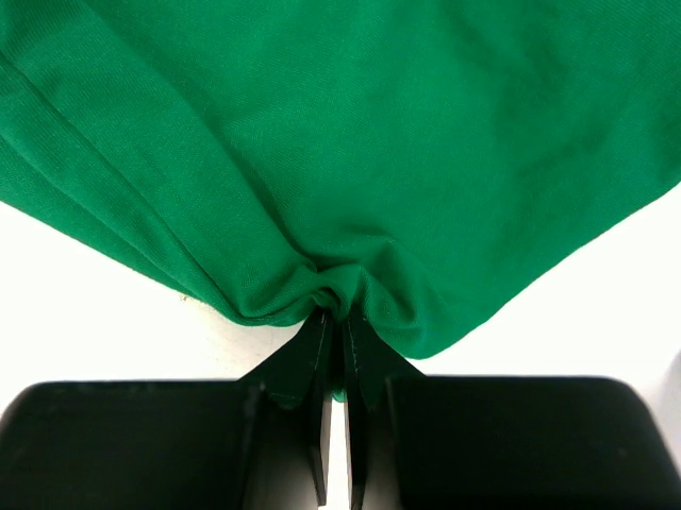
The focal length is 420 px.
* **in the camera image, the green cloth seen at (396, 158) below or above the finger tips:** above
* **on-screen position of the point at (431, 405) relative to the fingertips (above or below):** below
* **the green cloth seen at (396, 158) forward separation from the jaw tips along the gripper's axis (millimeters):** 33
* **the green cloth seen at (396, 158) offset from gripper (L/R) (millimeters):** 19 right
